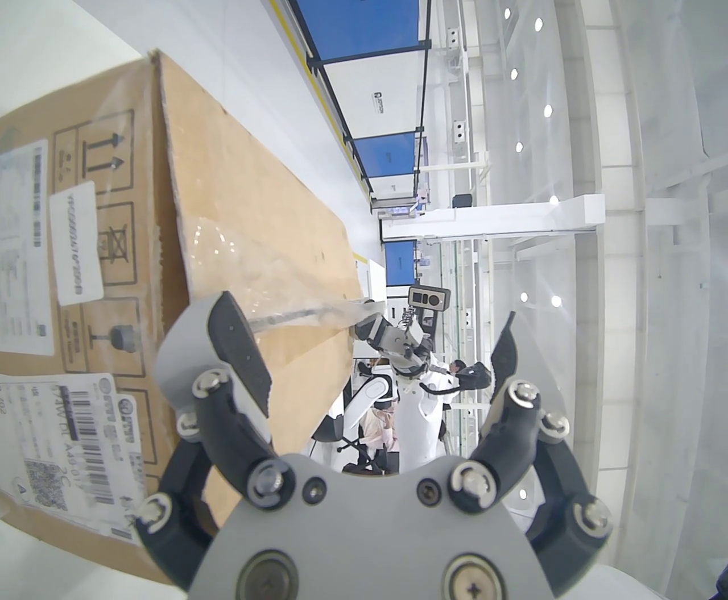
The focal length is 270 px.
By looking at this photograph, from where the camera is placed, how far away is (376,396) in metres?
2.010

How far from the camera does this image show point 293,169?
7.061ft

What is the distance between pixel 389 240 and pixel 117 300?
6.380 metres

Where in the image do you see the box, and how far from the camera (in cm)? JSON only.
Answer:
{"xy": [249, 200], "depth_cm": 15.5}

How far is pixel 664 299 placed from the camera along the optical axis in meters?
3.377

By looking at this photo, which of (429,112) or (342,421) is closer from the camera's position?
(342,421)

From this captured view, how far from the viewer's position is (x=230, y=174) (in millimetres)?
139

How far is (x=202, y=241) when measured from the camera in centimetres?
11.1

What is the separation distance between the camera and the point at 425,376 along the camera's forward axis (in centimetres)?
45.5

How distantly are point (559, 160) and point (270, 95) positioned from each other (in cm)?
471.6

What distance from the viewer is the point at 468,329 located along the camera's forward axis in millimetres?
6400

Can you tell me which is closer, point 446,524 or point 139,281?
point 446,524

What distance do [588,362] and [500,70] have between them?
573.1 centimetres

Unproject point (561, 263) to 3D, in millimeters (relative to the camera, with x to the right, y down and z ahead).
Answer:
(3462, -666, 4874)

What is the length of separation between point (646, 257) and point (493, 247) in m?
2.786

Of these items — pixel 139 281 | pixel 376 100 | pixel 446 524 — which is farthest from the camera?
pixel 376 100

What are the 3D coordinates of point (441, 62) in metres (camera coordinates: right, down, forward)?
(1.284, -4.450, 4.874)

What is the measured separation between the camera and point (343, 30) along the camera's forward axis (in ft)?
6.987
